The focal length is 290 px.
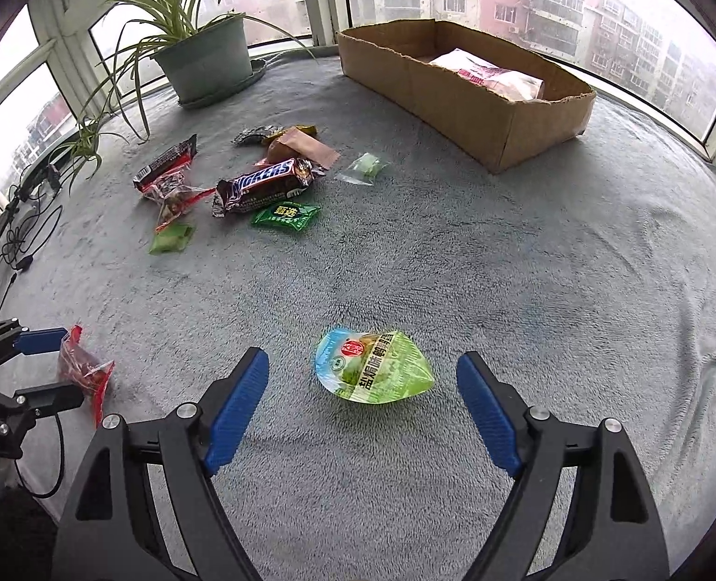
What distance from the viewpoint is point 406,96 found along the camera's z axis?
0.702 ft

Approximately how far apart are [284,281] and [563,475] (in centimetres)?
18.7

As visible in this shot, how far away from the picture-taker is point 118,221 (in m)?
0.215

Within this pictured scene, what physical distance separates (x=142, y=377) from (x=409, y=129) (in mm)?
276

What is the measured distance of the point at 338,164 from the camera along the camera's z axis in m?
0.203

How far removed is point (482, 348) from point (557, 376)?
4.7cm

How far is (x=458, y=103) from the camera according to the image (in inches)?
6.53

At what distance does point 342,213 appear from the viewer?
0.179 m

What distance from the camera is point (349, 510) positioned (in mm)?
103

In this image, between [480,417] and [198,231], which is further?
[198,231]

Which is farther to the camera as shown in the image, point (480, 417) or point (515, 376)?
point (515, 376)

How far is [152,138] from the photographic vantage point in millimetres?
291

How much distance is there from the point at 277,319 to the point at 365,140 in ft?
0.523

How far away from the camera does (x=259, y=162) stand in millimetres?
215

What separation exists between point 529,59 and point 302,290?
342 millimetres

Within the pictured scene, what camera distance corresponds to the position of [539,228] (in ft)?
0.524

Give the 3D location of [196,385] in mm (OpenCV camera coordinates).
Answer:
(-90, 54, 136)

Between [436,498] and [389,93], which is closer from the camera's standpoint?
[436,498]

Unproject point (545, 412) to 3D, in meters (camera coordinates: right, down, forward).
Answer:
(0.055, 0.037, 0.067)

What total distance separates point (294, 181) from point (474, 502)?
212 millimetres

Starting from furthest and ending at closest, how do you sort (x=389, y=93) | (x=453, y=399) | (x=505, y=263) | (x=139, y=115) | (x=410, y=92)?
(x=139, y=115) > (x=389, y=93) > (x=410, y=92) > (x=505, y=263) > (x=453, y=399)

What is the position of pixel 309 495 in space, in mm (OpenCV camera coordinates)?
(-22, 95, 108)

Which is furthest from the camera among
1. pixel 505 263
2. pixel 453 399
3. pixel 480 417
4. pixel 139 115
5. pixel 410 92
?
pixel 139 115
